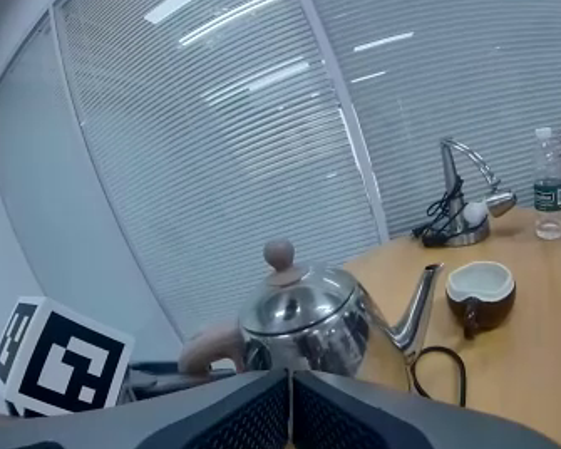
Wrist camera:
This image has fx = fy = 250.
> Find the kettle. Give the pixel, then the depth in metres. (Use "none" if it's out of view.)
300,319, 0.158 metres
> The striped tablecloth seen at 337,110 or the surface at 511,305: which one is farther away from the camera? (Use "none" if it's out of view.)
none
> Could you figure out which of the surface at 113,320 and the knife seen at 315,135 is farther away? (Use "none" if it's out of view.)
none
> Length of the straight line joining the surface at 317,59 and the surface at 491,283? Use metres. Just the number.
0.783
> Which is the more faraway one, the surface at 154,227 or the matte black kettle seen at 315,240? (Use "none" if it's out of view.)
none
